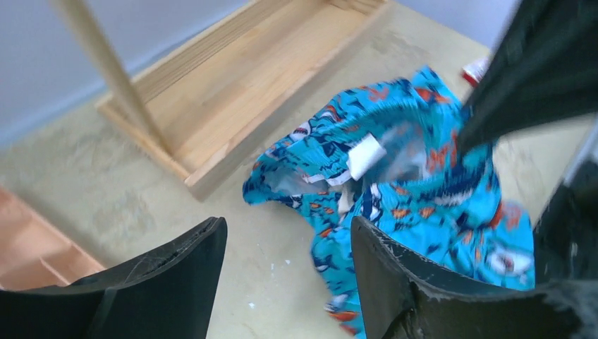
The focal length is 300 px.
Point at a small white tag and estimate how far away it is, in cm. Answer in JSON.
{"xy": [368, 152], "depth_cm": 22.8}
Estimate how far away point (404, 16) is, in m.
0.699
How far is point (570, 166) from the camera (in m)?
0.500
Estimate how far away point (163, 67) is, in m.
0.535
